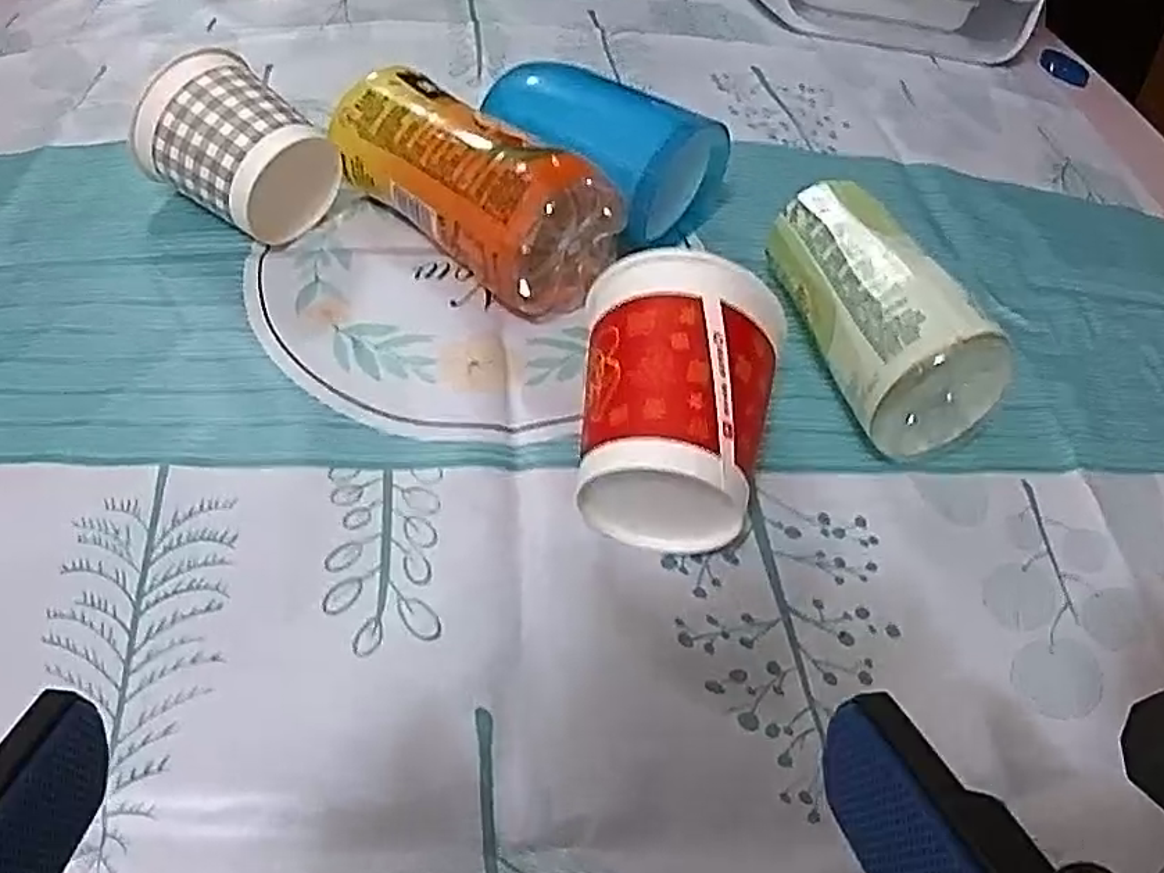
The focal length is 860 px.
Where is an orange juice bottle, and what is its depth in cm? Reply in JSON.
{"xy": [526, 215], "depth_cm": 29.5}
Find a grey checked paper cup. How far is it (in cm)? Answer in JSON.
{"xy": [218, 133], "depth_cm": 32.9}
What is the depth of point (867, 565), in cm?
26.9
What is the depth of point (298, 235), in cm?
36.9
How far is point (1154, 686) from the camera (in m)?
0.232
